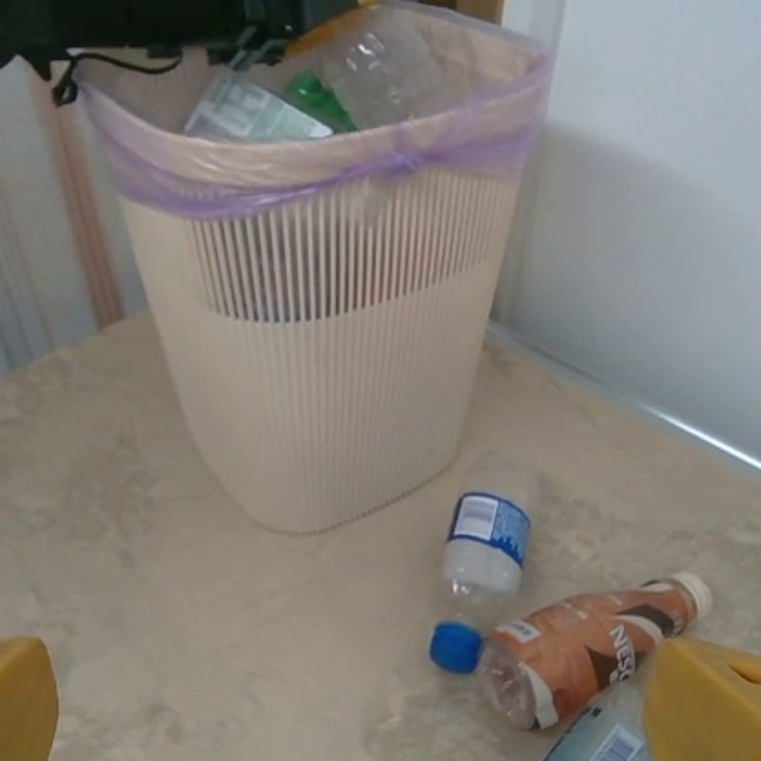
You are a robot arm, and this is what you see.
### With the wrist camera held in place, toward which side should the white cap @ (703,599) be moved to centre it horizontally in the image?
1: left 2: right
1

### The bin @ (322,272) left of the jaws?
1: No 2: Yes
2

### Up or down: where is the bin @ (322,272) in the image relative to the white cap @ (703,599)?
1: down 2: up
2

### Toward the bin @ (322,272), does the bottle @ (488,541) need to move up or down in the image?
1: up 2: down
1

